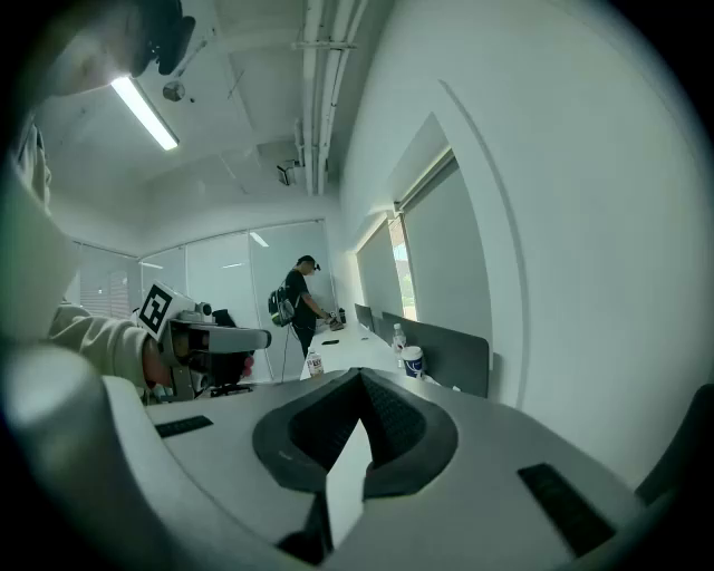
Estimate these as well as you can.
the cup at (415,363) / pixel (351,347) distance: 71 cm.
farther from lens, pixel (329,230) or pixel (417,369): Pixel (329,230).
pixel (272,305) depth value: 180 cm.
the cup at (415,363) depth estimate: 62 cm.
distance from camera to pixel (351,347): 125 cm.
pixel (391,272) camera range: 142 cm.
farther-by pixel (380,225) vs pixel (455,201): 79 cm.
